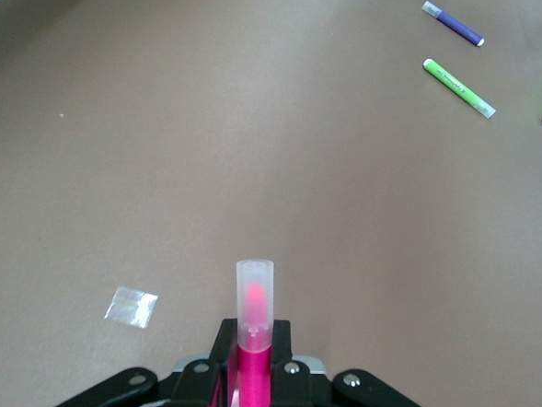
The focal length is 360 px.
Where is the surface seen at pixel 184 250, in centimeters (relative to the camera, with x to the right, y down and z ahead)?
(-7.1, 3.9, 29.5)

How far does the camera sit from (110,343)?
246 millimetres

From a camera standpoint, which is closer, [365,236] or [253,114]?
[365,236]

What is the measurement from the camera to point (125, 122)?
0.346 meters

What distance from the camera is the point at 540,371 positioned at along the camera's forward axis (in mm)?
326

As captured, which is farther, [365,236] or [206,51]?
[206,51]

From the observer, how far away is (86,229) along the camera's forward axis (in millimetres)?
283

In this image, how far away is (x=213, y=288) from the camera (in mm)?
285

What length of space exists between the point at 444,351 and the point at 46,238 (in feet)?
1.127

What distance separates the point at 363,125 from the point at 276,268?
0.231 metres

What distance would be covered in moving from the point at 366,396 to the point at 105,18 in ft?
1.542

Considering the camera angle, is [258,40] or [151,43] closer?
[151,43]

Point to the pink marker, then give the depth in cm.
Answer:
(255, 351), 14.0 cm

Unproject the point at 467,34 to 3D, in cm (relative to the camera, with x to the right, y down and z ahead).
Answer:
(36.0, -31.0, 64.6)

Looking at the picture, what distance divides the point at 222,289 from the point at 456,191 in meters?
0.310

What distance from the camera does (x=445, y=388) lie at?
0.293 meters

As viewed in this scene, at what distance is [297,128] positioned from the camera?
0.407 meters

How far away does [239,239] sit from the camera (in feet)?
1.030
